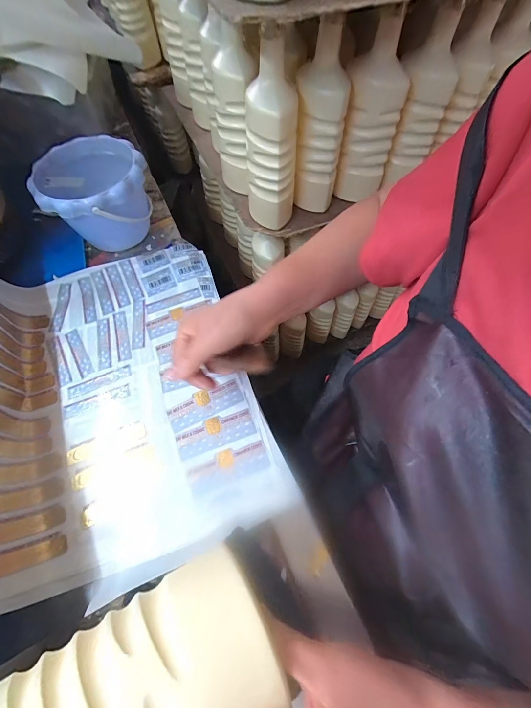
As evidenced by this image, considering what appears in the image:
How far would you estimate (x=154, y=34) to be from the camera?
0.738 metres

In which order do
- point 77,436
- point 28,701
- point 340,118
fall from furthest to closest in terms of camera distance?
point 340,118 → point 77,436 → point 28,701

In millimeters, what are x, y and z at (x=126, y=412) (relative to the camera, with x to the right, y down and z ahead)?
(-175, 74, 376)

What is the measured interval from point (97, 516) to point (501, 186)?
45.5 centimetres

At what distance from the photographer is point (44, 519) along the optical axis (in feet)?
1.074

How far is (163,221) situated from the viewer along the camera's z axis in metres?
0.533

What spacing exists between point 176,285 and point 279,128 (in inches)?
9.99

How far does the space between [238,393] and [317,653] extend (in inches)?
9.72

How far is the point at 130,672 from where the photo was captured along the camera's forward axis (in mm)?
173

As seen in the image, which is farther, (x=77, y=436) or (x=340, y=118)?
(x=340, y=118)

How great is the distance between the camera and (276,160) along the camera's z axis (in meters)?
0.405

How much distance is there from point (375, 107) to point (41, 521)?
675 mm

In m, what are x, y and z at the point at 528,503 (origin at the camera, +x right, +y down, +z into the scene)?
(0.148, 0.084, 0.168)

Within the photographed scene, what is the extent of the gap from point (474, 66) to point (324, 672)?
0.732 metres

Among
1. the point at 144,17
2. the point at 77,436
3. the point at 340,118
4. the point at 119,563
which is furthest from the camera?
the point at 144,17

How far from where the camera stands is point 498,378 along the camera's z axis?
0.176m

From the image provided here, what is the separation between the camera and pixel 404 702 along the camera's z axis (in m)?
0.190

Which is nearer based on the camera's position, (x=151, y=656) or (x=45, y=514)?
(x=151, y=656)

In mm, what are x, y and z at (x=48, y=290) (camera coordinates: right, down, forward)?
(-337, -99, 464)

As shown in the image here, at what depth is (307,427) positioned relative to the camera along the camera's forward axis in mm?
407

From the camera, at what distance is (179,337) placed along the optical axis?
0.983 ft

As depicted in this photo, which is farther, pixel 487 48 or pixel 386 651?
pixel 487 48

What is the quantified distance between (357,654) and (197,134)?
0.849m
